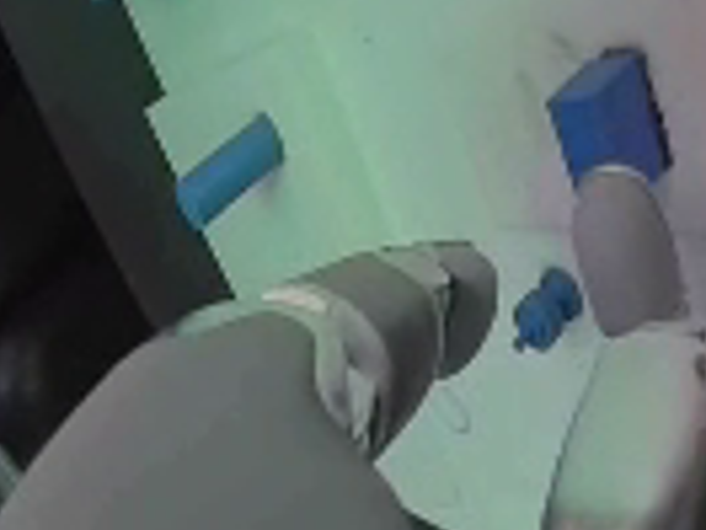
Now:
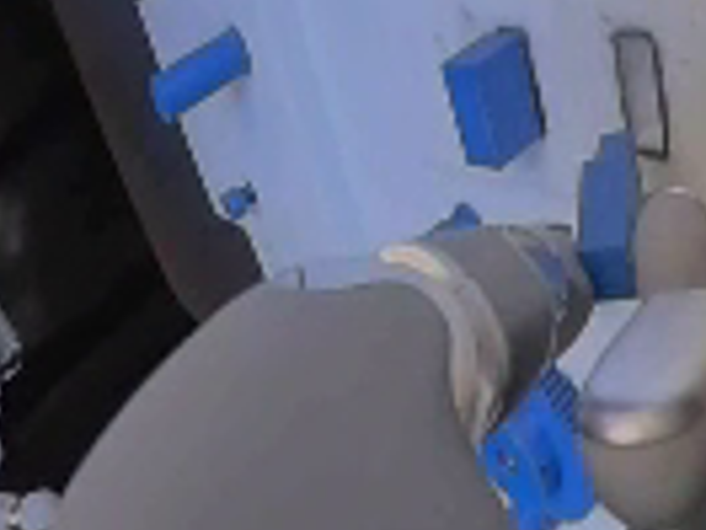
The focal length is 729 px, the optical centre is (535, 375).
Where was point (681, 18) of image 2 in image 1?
out of view
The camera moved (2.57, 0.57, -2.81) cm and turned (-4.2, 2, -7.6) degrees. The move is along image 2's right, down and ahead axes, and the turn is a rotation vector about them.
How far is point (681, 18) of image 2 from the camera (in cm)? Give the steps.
In image 1: out of view, so can't triangulate
Estimated depth ≈ 13.3 cm
